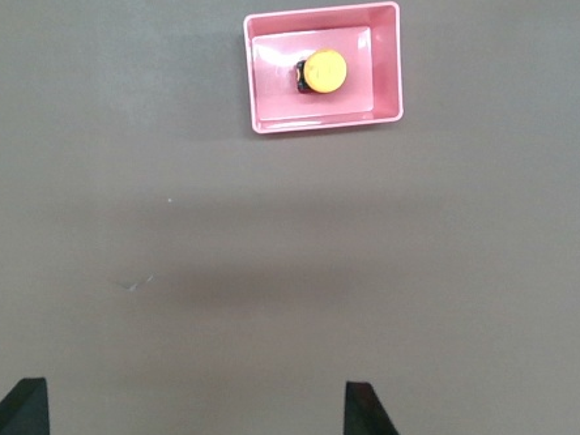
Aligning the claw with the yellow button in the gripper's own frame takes 97 mm right and 154 mm up.
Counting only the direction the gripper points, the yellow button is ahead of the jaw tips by 315 mm.
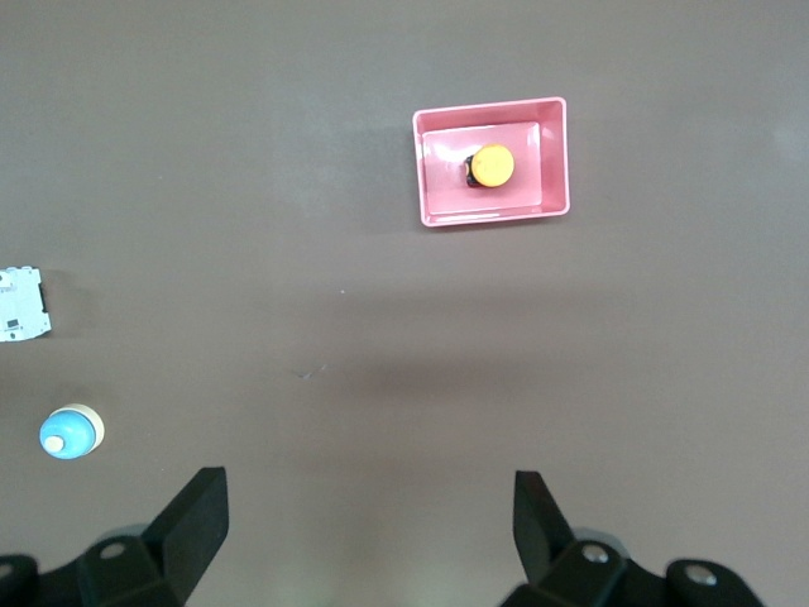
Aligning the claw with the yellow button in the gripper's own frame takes 93 mm right and 157 mm up.
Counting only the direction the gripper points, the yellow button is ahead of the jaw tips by 309 mm.
